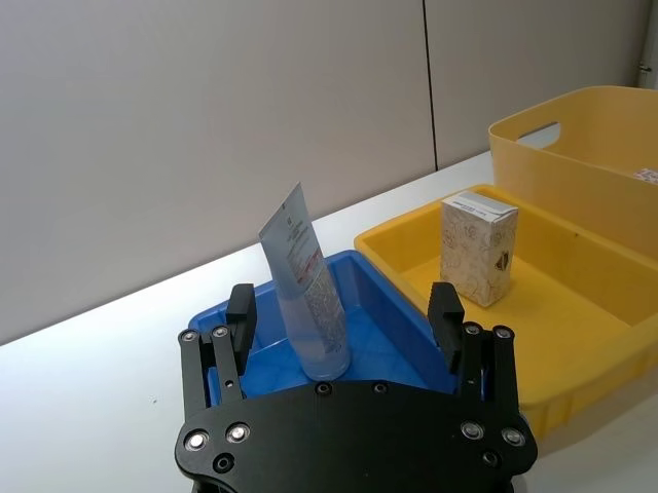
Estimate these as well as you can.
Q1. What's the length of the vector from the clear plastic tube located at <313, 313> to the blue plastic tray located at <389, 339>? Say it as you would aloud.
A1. Five inches.

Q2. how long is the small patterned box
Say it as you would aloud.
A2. Four inches.

